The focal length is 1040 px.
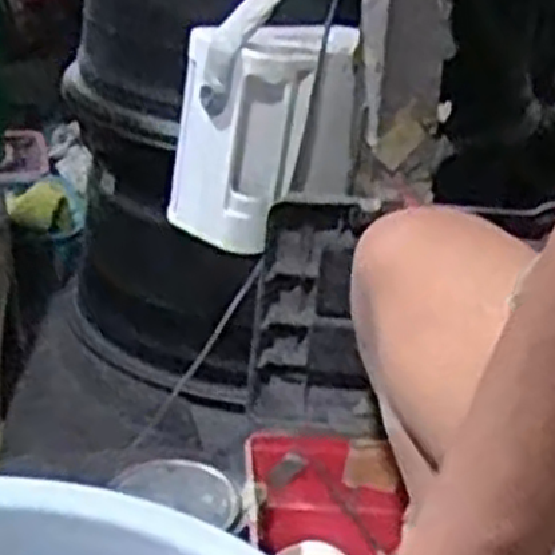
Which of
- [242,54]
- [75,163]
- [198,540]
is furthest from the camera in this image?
[75,163]

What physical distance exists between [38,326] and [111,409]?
0.166m

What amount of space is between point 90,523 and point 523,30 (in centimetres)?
66.7

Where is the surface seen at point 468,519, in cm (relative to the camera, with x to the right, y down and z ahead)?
(7.3, 9.2, 40.3)

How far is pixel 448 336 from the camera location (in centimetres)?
54.2

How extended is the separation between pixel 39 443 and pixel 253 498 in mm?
353

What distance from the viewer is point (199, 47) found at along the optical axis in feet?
2.479

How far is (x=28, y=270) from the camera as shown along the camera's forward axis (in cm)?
121.3

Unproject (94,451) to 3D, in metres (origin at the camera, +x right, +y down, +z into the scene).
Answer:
(-0.180, 0.171, 1.053)

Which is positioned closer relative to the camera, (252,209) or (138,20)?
(252,209)

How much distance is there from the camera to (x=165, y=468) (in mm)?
796

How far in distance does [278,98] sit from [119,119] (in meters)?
0.345

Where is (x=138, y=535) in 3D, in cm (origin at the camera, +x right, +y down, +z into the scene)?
(-8.1, 15.1, 63.0)

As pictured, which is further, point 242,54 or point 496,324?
point 242,54

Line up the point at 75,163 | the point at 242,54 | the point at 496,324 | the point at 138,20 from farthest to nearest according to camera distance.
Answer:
1. the point at 75,163
2. the point at 138,20
3. the point at 242,54
4. the point at 496,324

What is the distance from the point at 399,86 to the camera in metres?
0.760

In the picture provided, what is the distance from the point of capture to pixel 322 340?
0.816 metres

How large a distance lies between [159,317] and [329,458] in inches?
14.15

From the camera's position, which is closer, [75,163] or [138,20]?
[138,20]

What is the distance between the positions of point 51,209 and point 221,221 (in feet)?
1.706

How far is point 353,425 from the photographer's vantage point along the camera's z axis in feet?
2.723

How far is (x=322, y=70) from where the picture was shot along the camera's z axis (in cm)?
76.6

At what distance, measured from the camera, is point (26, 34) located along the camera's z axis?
4.841ft
